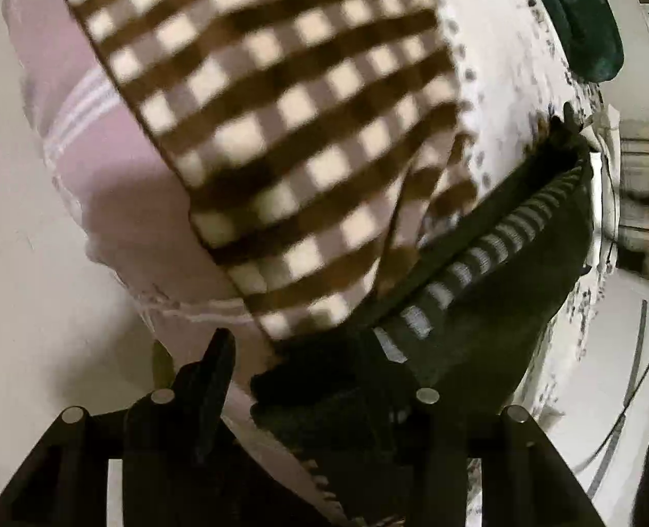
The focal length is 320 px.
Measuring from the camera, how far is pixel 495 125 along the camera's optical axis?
0.206 meters

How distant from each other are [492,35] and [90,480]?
37.3 cm

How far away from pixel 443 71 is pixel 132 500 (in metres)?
0.221

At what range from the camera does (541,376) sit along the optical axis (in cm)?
49.4

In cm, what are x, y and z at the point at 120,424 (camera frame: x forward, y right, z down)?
(6.6, -5.6, 4.7)

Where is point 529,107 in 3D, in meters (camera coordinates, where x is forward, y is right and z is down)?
(0.253, 0.226, -0.162)

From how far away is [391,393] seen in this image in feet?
0.261

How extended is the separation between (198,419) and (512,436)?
80mm

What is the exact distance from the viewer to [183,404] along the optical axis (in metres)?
0.073

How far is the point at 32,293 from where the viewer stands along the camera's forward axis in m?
0.391

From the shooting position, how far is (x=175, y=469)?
0.173ft

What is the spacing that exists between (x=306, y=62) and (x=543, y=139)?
328 mm

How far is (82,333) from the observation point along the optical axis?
18.04 inches

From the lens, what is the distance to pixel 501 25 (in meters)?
0.214

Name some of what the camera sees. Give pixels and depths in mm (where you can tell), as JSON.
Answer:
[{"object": "dark garment", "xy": [486, 310]}, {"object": "brown checked cloth", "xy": [270, 110]}, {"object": "pale pink cloth", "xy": [85, 110]}, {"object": "flowered bedspread", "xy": [486, 33], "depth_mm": 195}]
